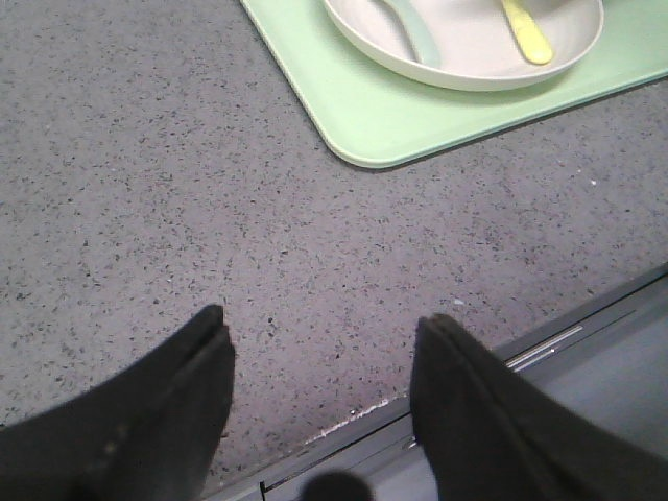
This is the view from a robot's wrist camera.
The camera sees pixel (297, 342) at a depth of 26.3 centimeters.
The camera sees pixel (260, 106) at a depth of 35.1 centimeters.
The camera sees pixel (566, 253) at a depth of 30.7 centimeters.
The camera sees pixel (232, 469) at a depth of 22.8 centimeters.
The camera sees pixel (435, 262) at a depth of 29.6 centimeters.
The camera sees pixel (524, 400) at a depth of 8.1 centimeters.
